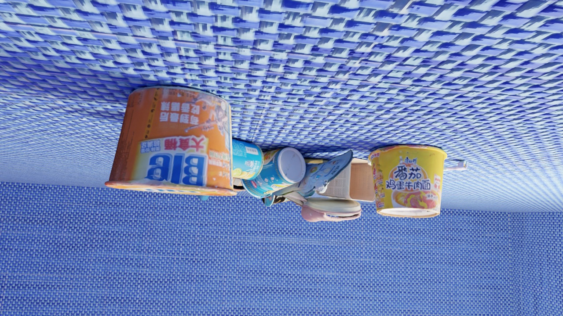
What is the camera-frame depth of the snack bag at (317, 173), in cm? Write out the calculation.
Edge pixels: (272, 194), (352, 151)
Physical size across the view ≈ 18.2 cm
Apparent size = √((352 − 272)² + (194 − 151)²) = 91 px
Focal length ≈ 400 px
Depth = focal length × physical size / apparent size = 400 × 18.2 / 91 = 80.0 cm
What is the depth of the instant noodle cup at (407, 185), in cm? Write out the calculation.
Edge pixels: (368, 158), (446, 158)
Physical size across the view ≈ 14.2 cm
Apparent size = 446 − 368 = 78 px
Depth = focal length × physical size / apparent size = 400 × 14.2 / 78 = 72.8 cm
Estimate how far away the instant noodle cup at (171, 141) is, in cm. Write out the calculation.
Edge pixels: (105, 182), (232, 182)
Physical size across the view ≈ 15.1 cm
Apparent size = 232 − 105 = 127 px
Depth = focal length × physical size / apparent size = 400 × 15.1 / 127 = 47.6 cm
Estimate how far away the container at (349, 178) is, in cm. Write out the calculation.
Edge pixels: (319, 194), (374, 194)
Physical size across the view ≈ 12.4 cm
Apparent size = 374 − 319 = 55 px
Depth = focal length × physical size / apparent size = 400 × 12.4 / 55 = 90.2 cm
